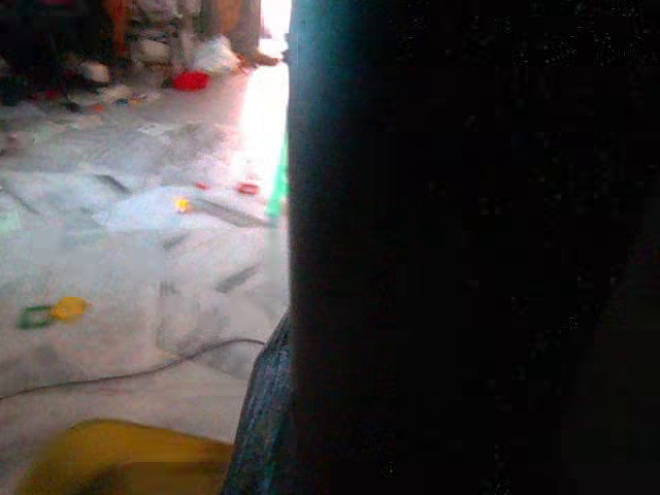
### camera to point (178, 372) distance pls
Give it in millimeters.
about 945 mm

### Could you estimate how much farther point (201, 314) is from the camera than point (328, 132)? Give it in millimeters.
about 1038 mm

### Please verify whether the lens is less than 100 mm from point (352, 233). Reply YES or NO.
YES

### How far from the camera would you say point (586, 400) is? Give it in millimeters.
about 58 mm

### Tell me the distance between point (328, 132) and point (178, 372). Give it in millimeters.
about 1006 mm

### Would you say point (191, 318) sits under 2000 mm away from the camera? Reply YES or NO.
YES

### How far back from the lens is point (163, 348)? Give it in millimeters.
about 994 mm

